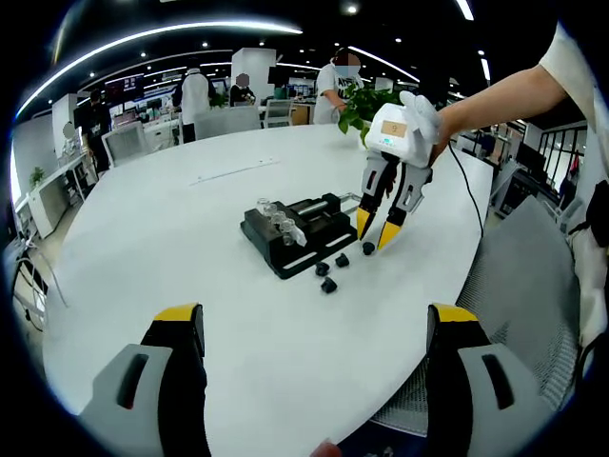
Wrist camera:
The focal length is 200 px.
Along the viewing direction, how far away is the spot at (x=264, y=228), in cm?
The camera is 25.9 cm from the spot at (x=264, y=228).

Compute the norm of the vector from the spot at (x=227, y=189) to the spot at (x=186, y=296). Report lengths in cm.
It comes to 29.6 cm.

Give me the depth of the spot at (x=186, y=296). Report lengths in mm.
204 mm or so.

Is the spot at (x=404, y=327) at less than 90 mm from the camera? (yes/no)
no

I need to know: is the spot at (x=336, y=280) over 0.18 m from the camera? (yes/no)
yes

